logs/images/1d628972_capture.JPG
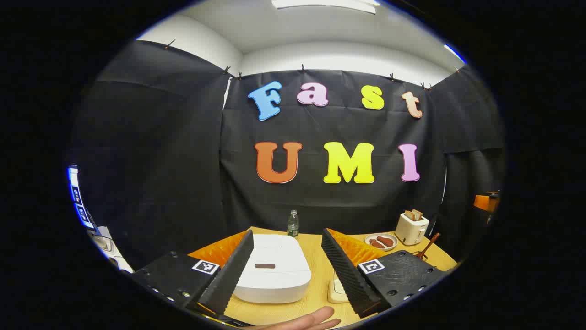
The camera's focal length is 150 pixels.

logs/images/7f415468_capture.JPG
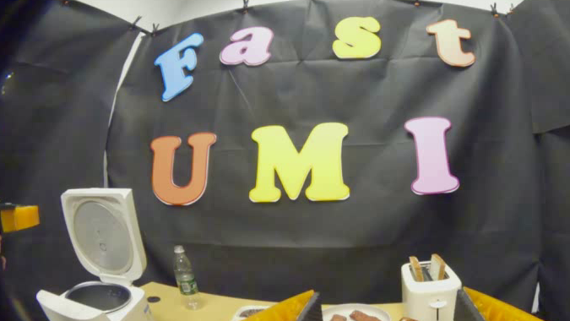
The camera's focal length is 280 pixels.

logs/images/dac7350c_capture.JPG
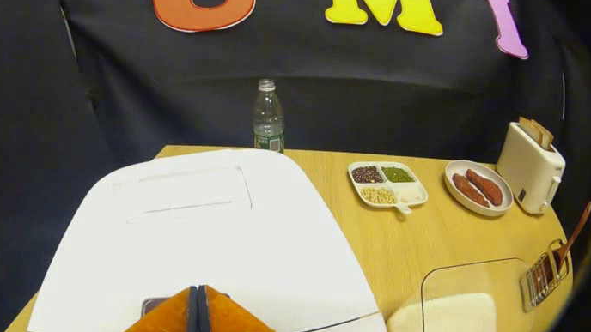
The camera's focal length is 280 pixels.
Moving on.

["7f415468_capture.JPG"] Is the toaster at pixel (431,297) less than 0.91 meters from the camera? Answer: Yes
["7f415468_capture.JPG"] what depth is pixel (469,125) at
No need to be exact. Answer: Roughly 0.76 meters
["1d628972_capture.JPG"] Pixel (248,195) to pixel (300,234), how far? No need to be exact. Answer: Roughly 0.45 meters
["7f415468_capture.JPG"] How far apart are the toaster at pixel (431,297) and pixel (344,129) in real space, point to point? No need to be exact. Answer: Roughly 0.68 meters
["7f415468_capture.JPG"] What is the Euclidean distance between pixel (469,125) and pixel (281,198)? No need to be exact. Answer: Roughly 0.72 meters
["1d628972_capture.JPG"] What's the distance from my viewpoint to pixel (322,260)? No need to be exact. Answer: Roughly 0.53 meters
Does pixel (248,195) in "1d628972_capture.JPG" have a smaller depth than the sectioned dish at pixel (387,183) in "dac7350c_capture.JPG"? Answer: No
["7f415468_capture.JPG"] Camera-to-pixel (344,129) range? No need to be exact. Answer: Roughly 0.92 meters
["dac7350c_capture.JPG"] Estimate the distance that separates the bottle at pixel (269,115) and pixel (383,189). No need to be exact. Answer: Roughly 0.29 meters
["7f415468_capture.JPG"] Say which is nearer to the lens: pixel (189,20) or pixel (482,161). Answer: Pixel (482,161)
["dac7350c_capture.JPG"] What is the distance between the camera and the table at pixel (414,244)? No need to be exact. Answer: Roughly 0.43 meters
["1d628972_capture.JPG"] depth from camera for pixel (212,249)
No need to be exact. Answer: Roughly 0.09 meters
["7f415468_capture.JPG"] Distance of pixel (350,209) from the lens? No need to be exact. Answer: Roughly 0.85 meters
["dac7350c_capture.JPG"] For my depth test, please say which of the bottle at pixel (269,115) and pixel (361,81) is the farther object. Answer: Pixel (361,81)
